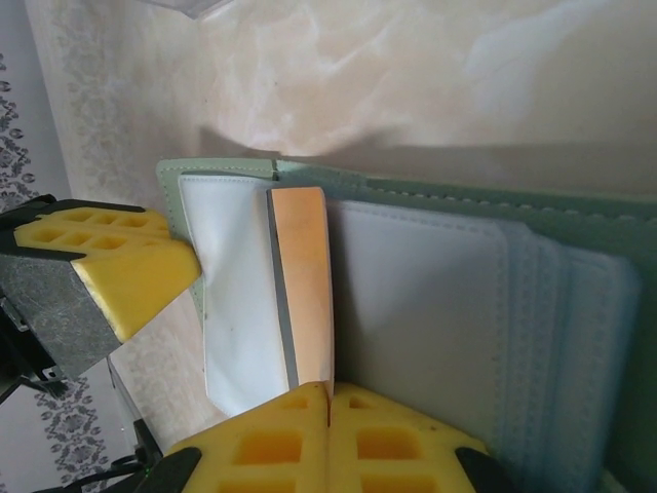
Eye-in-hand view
> Is the gripper's fingertip position past the orange credit card seen at [306, 277] after moving 30 mm forward?
yep
> Which direction, right or left, gets the light blue inner pocket seen at [421, 308] over to the orange credit card seen at [306, 277]?
left
